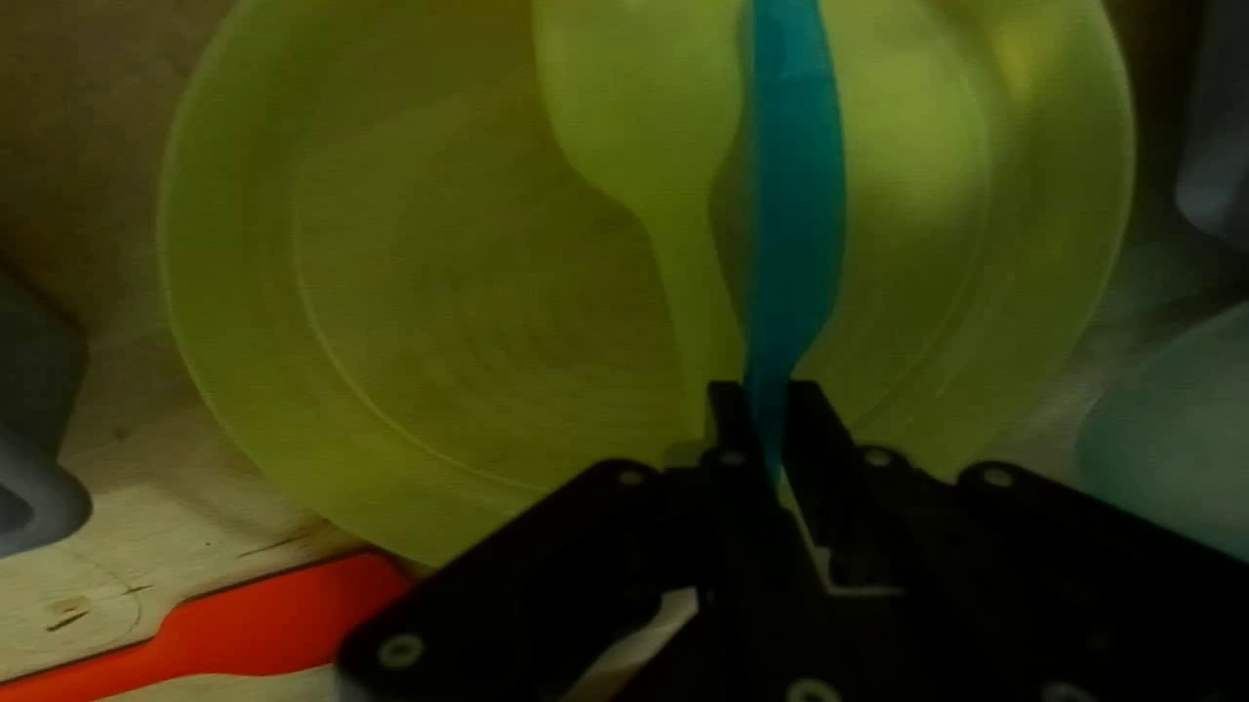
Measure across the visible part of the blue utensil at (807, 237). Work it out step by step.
True size ≈ 2.0 cm
Endpoints: (751, 237), (844, 238)
Size in the image = √((844 - 751)² + (238 - 237)²) = 93 px
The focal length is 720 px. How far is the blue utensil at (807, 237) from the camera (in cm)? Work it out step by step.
Distance from the camera = focal length × true size / size in the image = 720 × 2.0 / 93 = 15.5 cm
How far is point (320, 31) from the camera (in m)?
0.120
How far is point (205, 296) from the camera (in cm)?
13.9
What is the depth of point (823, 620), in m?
0.080
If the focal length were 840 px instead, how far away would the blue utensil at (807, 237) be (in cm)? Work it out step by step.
Distance from the camera = focal length × true size / size in the image = 840 × 2.0 / 93 = 18.1 cm
